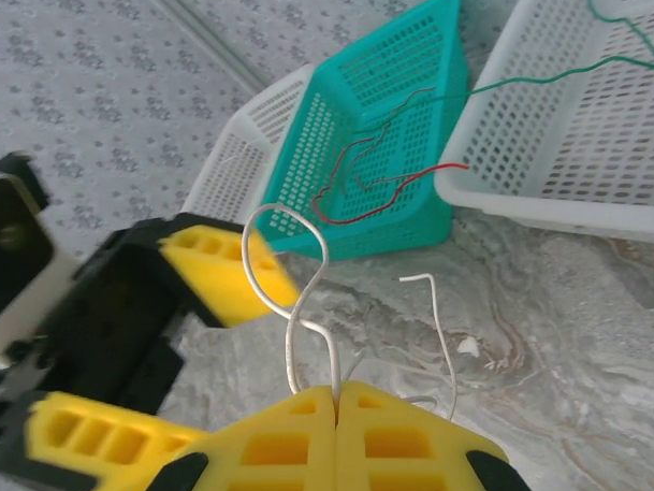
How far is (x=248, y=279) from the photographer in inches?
7.01

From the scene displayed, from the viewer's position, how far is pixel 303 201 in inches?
23.56

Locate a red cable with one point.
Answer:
(408, 181)

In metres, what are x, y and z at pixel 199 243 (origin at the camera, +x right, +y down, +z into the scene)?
(-0.058, -0.001, 0.190)

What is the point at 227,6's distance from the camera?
740 mm

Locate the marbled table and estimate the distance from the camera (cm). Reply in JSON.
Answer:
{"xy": [545, 344], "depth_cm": 34.3}

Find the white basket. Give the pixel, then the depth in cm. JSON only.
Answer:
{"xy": [545, 171], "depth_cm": 41.6}

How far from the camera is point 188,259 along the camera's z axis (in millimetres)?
182

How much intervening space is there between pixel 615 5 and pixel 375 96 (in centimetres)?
32.6

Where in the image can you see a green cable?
(543, 81)

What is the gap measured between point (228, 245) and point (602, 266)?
1.036 ft

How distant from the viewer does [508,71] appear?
15.70 inches

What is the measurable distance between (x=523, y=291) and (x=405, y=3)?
17.58 inches

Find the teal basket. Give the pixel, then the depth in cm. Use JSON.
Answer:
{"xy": [405, 85], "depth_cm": 63.9}

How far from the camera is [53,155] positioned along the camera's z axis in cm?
66.1

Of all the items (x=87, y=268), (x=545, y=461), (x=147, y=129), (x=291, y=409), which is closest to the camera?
(x=291, y=409)

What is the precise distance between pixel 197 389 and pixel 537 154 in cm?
56.1

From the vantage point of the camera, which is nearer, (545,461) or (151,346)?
(151,346)

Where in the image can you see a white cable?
[290, 312]

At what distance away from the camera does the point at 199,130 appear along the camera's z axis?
82.0 cm

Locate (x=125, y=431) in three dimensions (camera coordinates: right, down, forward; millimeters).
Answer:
(-63, 58, 130)

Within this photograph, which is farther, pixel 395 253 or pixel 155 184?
pixel 155 184

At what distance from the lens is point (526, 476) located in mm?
307
